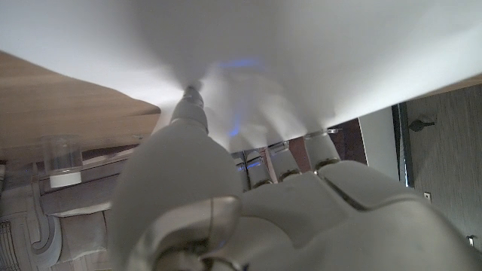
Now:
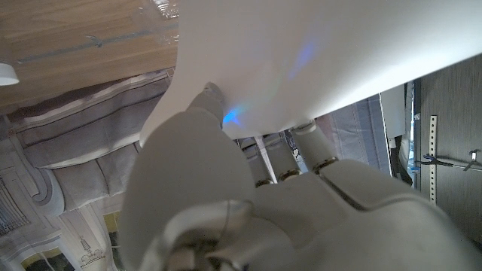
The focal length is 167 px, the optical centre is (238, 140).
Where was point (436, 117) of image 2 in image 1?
[429, 195]
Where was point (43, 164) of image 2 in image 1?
[53, 211]
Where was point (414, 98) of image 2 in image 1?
[407, 174]
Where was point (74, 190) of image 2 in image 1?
[73, 240]
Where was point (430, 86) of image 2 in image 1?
[420, 164]
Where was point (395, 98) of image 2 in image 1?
[389, 170]
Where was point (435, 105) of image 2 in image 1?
[427, 182]
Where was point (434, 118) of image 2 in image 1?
[427, 196]
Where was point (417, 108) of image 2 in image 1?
[411, 184]
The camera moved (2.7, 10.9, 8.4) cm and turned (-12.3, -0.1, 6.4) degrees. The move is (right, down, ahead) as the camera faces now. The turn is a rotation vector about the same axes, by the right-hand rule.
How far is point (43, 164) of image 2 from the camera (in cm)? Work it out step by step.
Same point in image 1: (53, 211)
Lens distortion: small, but non-square pixels can throw off triangulation
Depth by eye ≈ 62.3 cm
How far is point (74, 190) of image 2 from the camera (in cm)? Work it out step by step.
Same point in image 1: (73, 240)
Lens distortion: small, but non-square pixels can throw off triangulation
Depth by eye ≈ 67.1 cm
